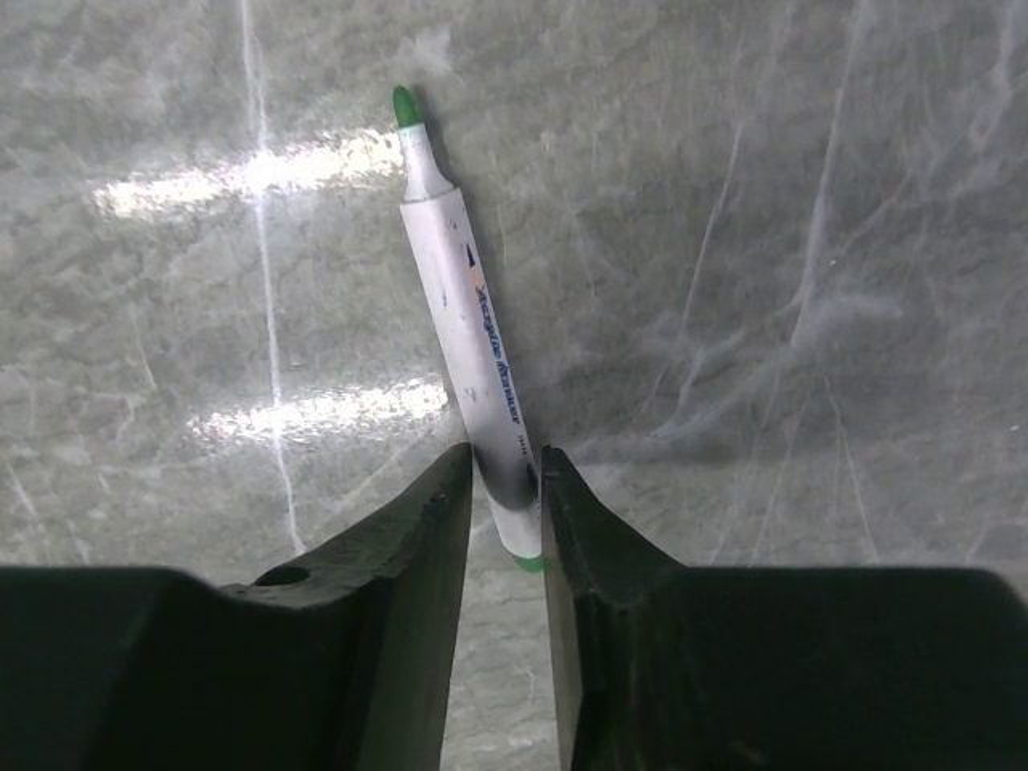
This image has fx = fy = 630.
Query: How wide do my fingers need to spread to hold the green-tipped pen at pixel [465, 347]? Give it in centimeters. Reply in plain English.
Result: About 1.3 cm across.
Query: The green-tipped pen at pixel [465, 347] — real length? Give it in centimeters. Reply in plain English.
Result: Approximately 11.8 cm.
